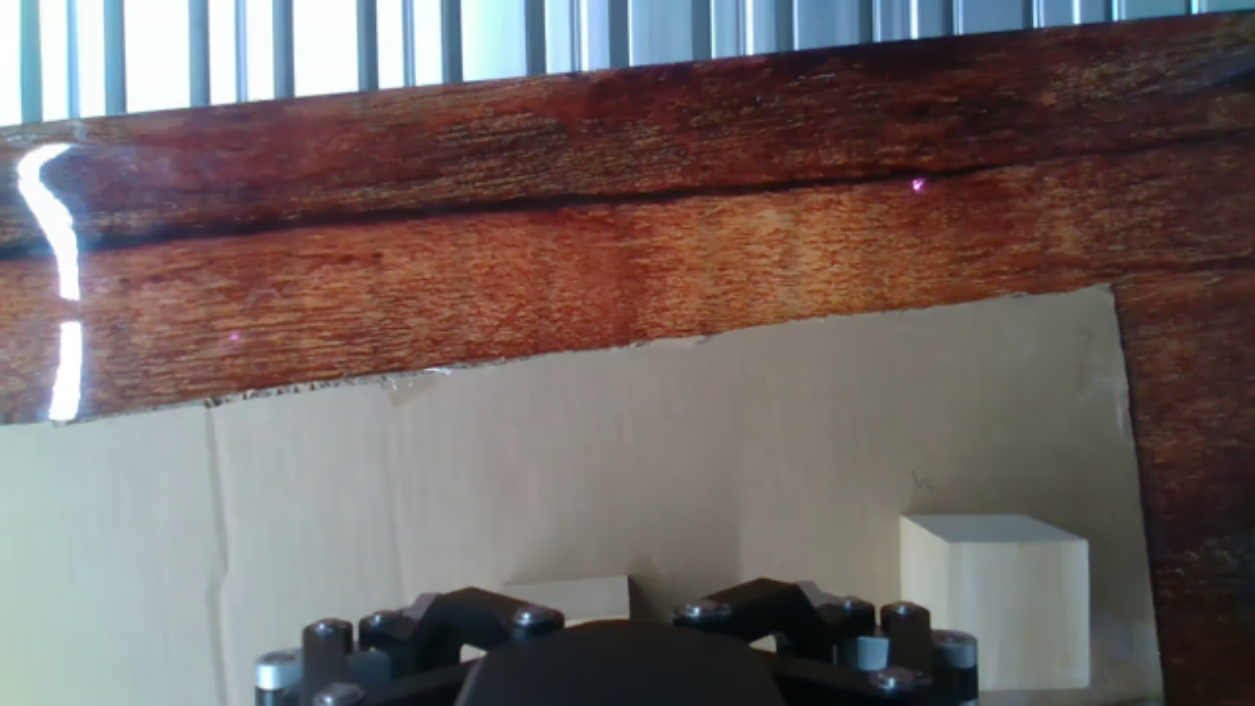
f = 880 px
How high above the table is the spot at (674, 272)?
0 mm.
